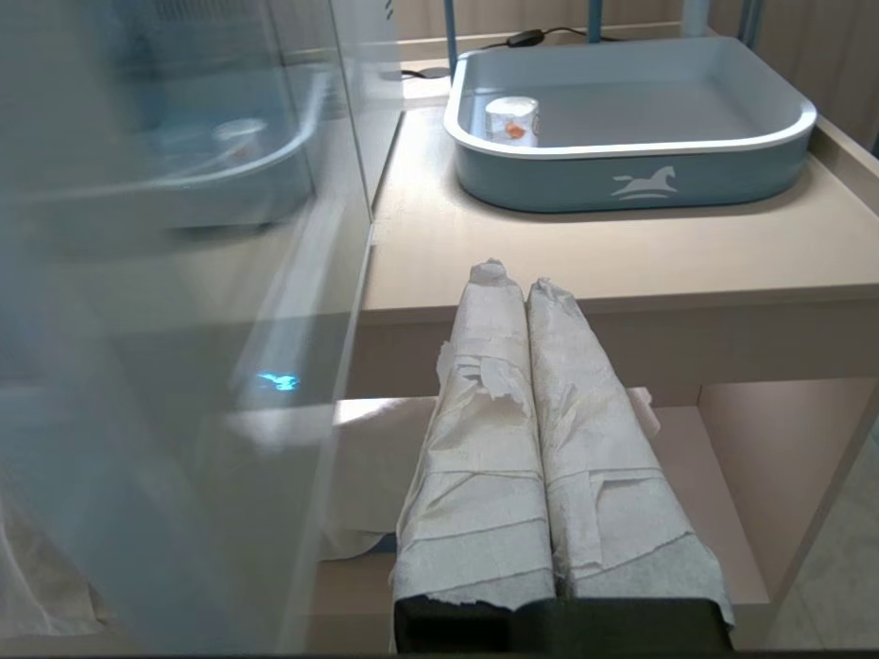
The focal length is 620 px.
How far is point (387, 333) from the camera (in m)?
0.475
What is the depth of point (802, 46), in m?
0.975
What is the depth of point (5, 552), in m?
0.789
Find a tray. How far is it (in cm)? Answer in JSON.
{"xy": [676, 124], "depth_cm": 69.6}
